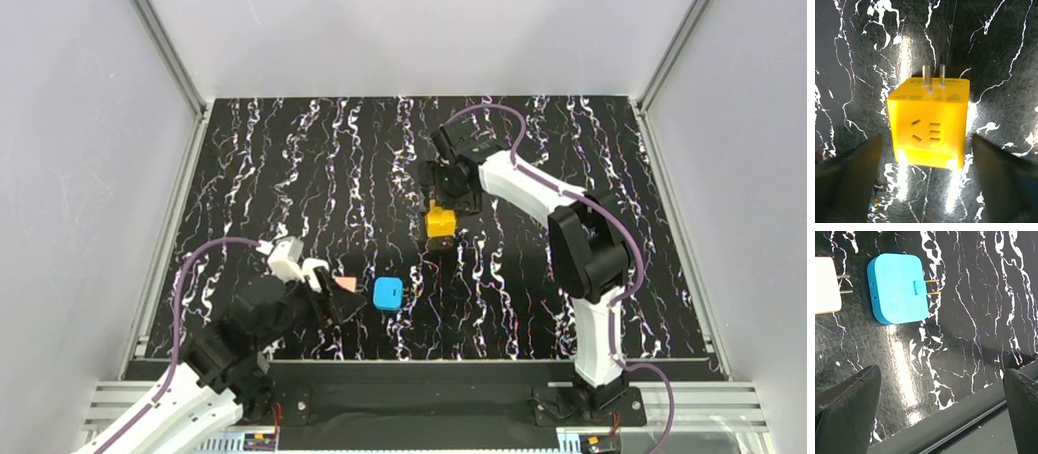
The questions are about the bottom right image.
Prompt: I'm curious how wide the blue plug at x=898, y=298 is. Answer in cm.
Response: 5.6 cm.

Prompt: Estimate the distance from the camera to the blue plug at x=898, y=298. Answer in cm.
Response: 25.0 cm.

